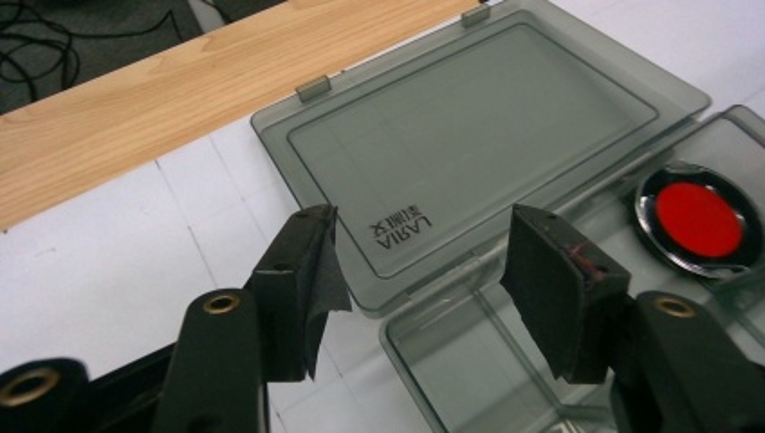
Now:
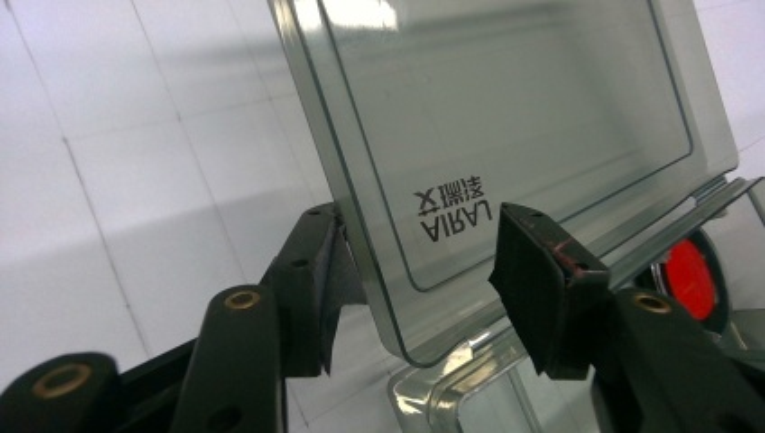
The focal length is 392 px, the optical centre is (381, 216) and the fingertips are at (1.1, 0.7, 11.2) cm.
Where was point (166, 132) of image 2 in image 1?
[237, 209]
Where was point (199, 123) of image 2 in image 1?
[254, 199]
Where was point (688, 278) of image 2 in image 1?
[693, 217]
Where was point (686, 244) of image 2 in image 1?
[683, 185]
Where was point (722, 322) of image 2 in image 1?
[753, 253]
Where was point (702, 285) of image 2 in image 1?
[717, 222]
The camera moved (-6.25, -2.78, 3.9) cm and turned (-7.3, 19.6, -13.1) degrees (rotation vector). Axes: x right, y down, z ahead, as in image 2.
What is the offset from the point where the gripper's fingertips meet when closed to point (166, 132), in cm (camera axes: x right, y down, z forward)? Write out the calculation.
In image 1: (237, 209)
Lens distortion: small
Corrected for the turn = (237, 209) rotated by (7.3, -19.6, 13.1) degrees = (65, 93)
Parallax in x = 65 - 166 = -101 px
Pixels from centre = 65 - 381 = -316 px
Depth = (focal length * move right - pixels from centre * move ahead) / parallax = (392 * (-6.25) - (-316) * 3.9) / (-101) = (-2450 - (-1232.4)) / (-101) = -1217.6 / (-101) = 12.1 cm
Right of the camera = (x - centre x) * depth / focal length = (166 - 381) * 12.1 / 392 = -6.6 cm
Down from the camera = (y - centre y) * depth / focal length = (132 - 216) * 12.1 / 392 = -2.6 cm
From the fingertips = (right, down, depth) - fingertips = (-6.6, -2.6, 12.1) - (1.1, 0.7, 11.2) = (-7.7, -3.3, 0.9) cm
Between the fingers? no
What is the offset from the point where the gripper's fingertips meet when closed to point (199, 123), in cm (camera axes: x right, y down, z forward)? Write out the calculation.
In image 1: (254, 199)
Lens distortion: small
Corrected for the turn = (254, 199) rotated by (7.3, -19.6, 13.1) degrees = (92, 87)
Parallax in x = 92 - 199 = -107 px
Pixels from centre = 92 - 381 = -289 px
Depth = (focal length * move right - pixels from centre * move ahead) / parallax = (392 * (-6.25) - (-289) * 3.9) / (-107) = (-2450 - (-1127.1)) / (-107) = -1322.9 / (-107) = 12.4 cm
Right of the camera = (x - centre x) * depth / focal length = (199 - 381) * 12.4 / 392 = -5.8 cm
Down from the camera = (y - centre y) * depth / focal length = (123 - 216) * 12.4 / 392 = -2.9 cm
From the fingertips = (right, down, depth) - fingertips = (-5.8, -2.9, 12.4) - (1.1, 0.7, 11.2) = (-6.9, -3.6, 1.2) cm
Between the fingers? no
